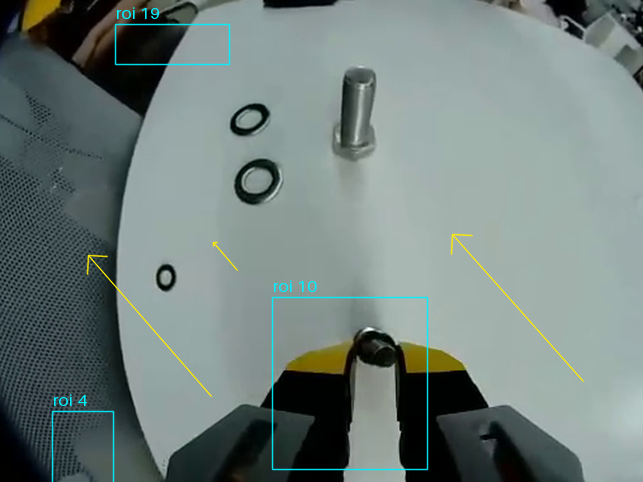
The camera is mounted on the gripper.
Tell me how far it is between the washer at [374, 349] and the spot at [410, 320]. 4.5 centimetres
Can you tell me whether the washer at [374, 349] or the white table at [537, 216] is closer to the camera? The washer
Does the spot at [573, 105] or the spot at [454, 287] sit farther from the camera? The spot at [573, 105]
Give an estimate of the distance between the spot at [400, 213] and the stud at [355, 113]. 7.3 centimetres
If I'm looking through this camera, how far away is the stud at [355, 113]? 15.1 centimetres
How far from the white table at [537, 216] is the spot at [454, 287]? 10.3 centimetres
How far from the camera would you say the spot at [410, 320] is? 15.6 centimetres
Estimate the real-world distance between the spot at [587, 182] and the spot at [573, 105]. 14.3 centimetres
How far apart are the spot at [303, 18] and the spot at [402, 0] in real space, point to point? 17.0 centimetres
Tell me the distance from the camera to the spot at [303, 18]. 26.0 centimetres
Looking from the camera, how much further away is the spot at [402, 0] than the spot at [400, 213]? 10.0 centimetres
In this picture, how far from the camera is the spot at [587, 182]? 17.3 centimetres
